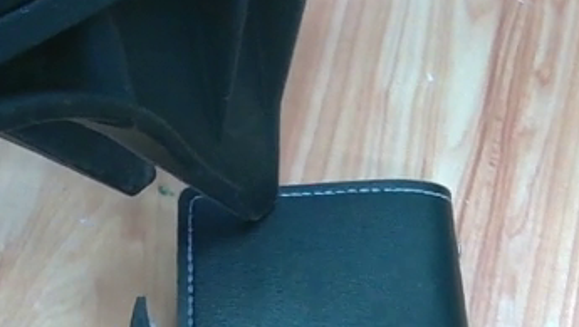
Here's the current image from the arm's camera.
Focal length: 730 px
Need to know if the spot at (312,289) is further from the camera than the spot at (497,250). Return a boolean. False
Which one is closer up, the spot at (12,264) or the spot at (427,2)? The spot at (12,264)
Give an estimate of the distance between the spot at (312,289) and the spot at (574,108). 10.4 centimetres
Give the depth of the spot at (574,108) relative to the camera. 23.9 centimetres
